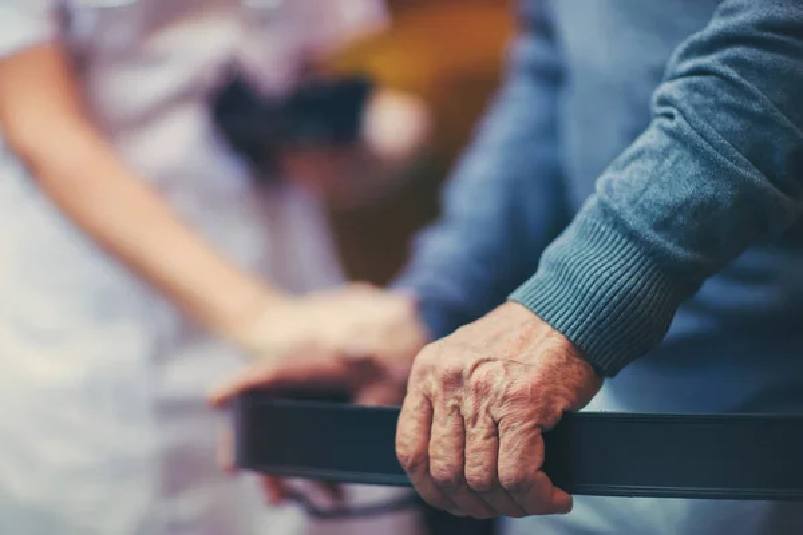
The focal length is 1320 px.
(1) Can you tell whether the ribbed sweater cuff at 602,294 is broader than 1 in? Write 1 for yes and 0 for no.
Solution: 1
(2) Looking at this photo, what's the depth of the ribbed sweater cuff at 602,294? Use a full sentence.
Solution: The ribbed sweater cuff at 602,294 sits 74.7 cm from the camera.
